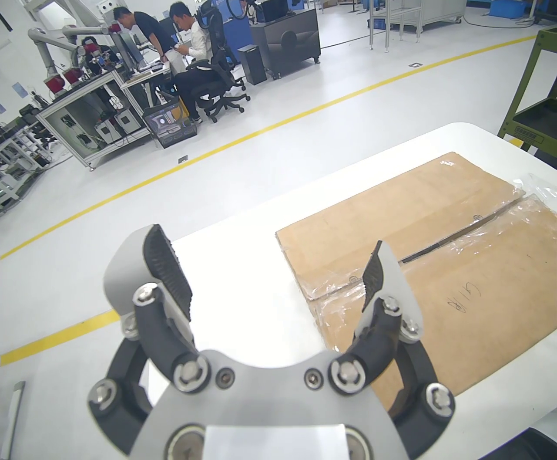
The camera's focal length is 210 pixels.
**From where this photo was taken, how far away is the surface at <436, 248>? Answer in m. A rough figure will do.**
0.2 meters

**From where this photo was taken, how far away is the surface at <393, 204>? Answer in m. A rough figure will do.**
0.3 meters

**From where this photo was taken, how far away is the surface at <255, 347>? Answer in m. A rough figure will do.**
0.4 meters

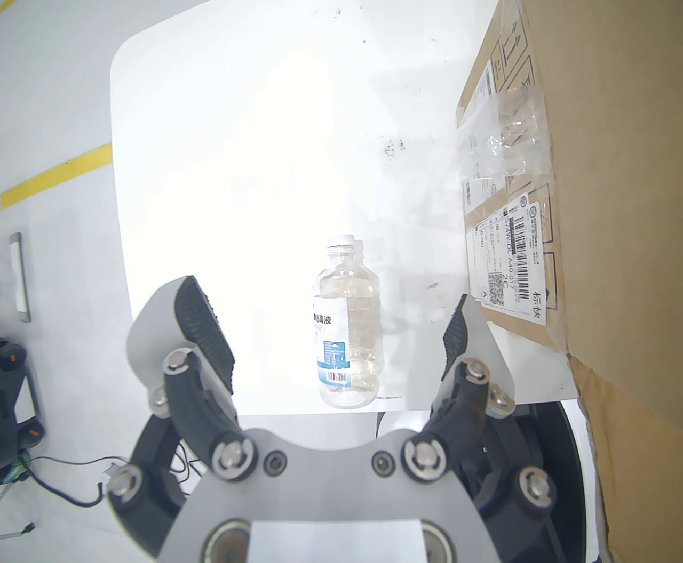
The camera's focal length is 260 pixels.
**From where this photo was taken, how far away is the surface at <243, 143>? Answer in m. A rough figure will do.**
0.3 meters

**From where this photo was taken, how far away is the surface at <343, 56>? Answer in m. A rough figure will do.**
0.3 meters

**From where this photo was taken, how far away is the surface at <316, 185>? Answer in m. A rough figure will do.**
0.3 meters

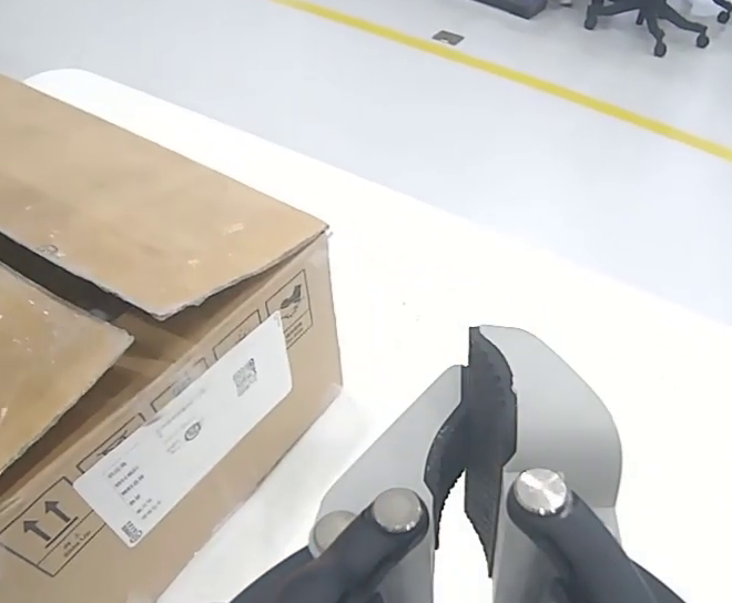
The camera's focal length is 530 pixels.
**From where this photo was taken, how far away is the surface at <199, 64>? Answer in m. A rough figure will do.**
2.2 meters

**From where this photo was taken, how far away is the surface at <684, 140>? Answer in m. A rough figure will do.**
1.9 meters

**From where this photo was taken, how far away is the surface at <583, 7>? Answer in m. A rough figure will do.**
2.8 meters

